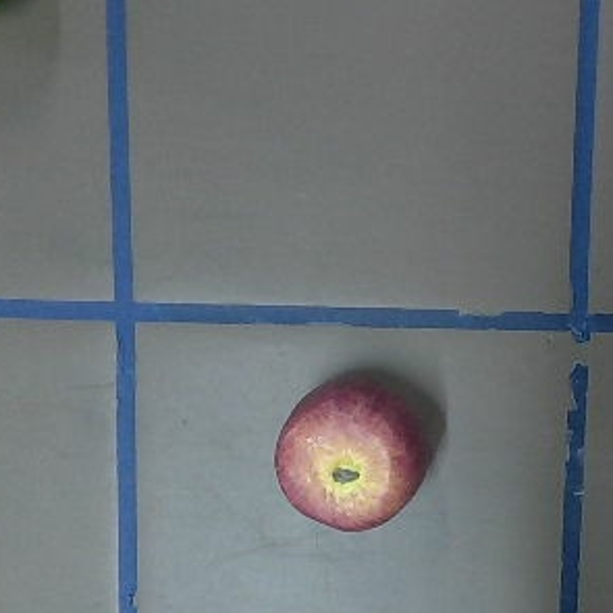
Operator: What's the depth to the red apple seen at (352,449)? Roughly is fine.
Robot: 18 inches
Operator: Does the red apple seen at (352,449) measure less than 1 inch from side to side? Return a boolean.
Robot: false
